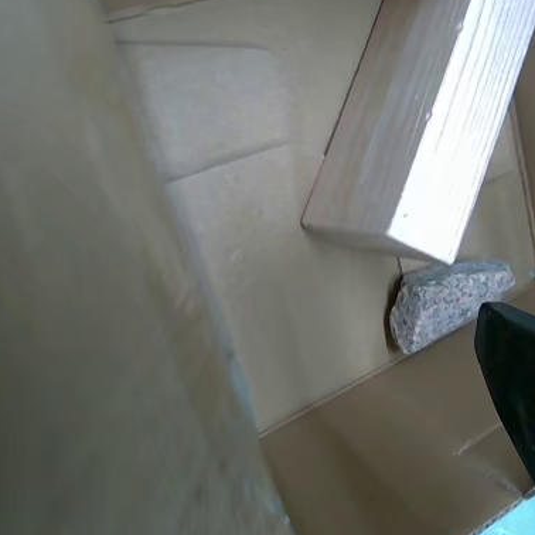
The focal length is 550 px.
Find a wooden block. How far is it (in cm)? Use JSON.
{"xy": [428, 101], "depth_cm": 20.9}
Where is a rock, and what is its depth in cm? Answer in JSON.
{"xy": [440, 296], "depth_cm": 27.1}
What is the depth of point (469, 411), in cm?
23.6
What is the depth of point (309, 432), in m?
0.253
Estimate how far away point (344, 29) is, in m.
0.263
